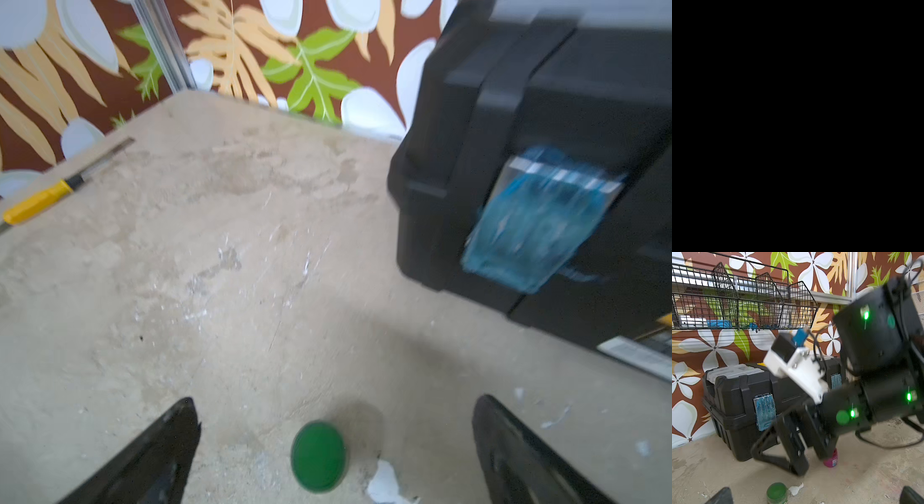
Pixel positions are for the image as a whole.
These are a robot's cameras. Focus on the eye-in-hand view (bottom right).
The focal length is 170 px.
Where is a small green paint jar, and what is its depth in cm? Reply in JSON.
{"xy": [777, 498], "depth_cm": 27.1}
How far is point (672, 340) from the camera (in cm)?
43.3
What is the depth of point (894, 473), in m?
0.361
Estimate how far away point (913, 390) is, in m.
0.161
